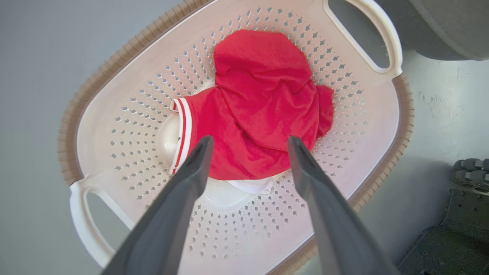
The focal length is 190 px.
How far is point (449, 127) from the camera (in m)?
0.383
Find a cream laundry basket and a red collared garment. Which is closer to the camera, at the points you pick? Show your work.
Cream laundry basket: at (126, 95), depth ≈ 18.4 cm
Red collared garment: at (263, 110), depth ≈ 22.4 cm
Comparison: 18.4 < 22.4
Closer to the camera: cream laundry basket
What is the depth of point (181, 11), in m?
0.163
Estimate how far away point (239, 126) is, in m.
0.224
